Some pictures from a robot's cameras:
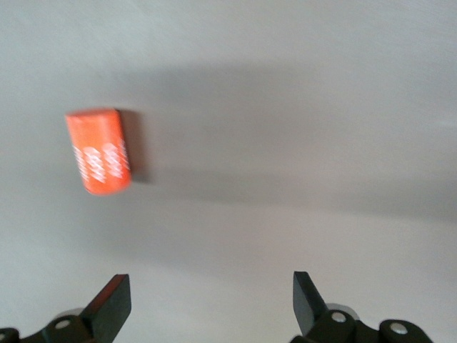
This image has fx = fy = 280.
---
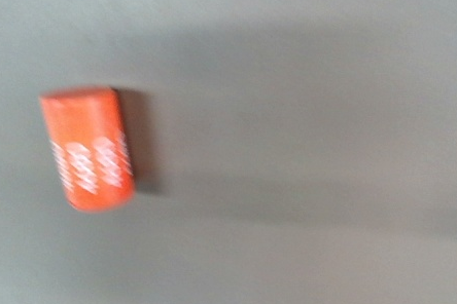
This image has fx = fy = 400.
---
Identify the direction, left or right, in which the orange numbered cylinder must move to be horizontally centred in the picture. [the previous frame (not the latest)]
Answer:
Right.
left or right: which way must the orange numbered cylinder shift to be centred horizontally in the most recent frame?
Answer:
Right.
